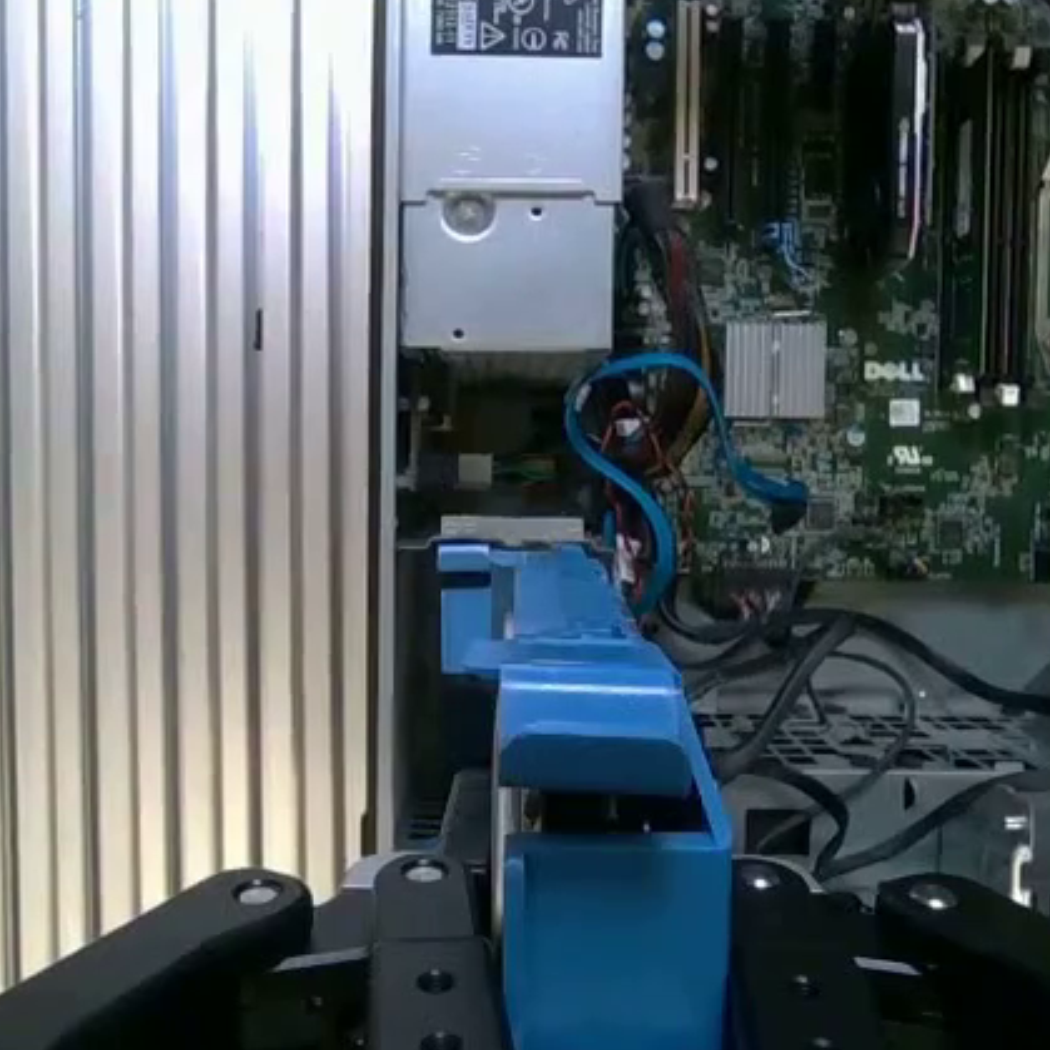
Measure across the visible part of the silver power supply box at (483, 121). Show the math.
Real span ≈ 6.3 cm
Edges: (402, 121), (620, 123)
Span in pixels = sqrt((620 - 402)^2 + (123 - 121)^2) = 218 px
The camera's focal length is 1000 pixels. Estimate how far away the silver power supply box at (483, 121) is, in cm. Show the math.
Distance = focal length * real span / span in pixels = 1000 * 6.3 / 218 = 28.9 cm
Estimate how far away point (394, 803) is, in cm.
29.5
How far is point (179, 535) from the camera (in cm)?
45.4
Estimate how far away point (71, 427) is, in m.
0.45
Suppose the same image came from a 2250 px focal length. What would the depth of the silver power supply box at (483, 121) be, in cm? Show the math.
Distance = focal length * real span / span in pixels = 2250 * 6.3 / 218 = 65.0 cm
